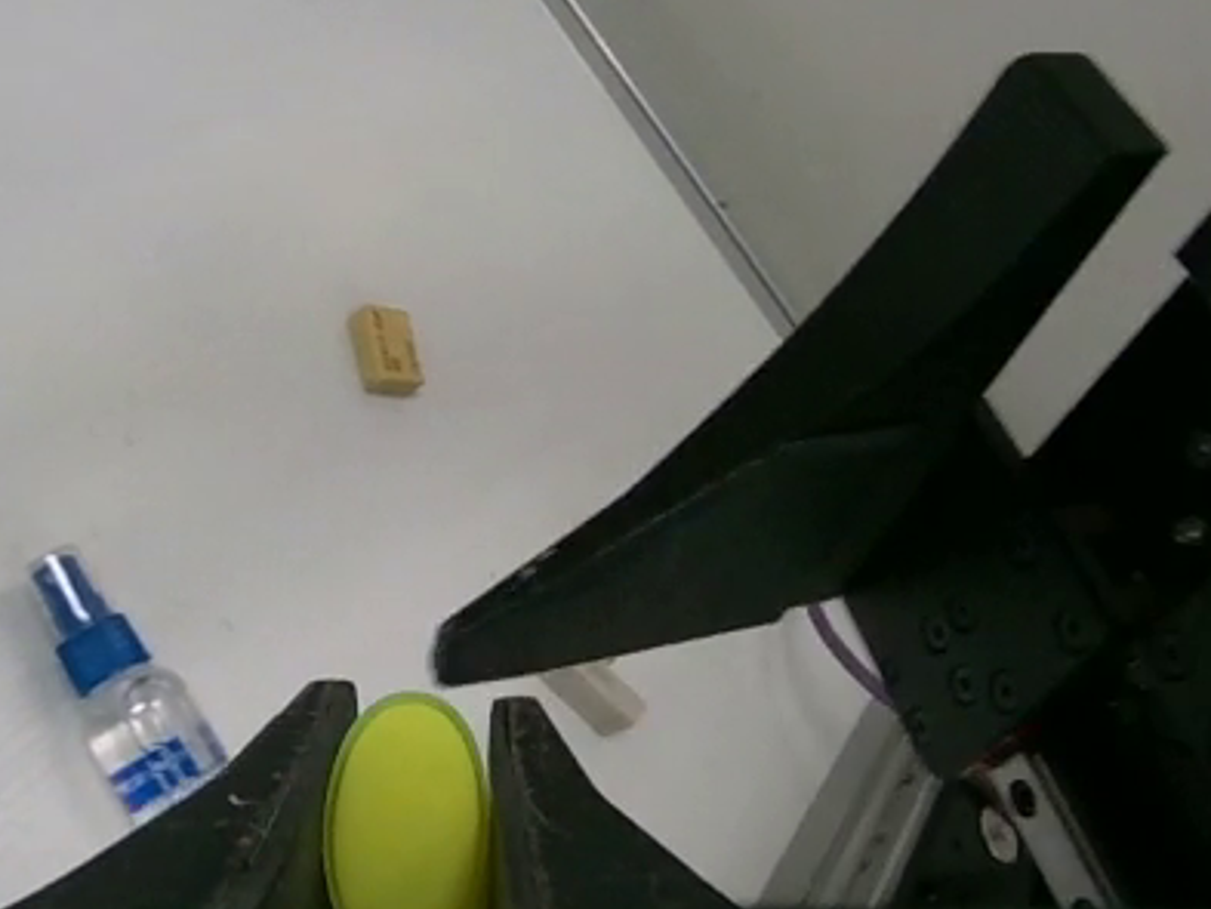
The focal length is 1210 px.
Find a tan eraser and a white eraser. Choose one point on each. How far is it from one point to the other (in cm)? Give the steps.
Tan eraser: pixel (383, 328), depth ≈ 46.7 cm
White eraser: pixel (593, 694), depth ≈ 46.2 cm
Difference across the image ≈ 16.3 cm
Depth difference = 46.7 - 46.2 = 0.5 cm
Total distance = √(difference across the image² + depth difference²) = √(16.3² + 0.5²) = 16.3 cm
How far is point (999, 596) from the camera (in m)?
0.183
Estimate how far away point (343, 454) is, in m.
0.446
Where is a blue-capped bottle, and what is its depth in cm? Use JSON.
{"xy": [149, 734], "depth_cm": 34.2}
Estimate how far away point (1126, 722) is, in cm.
18.1
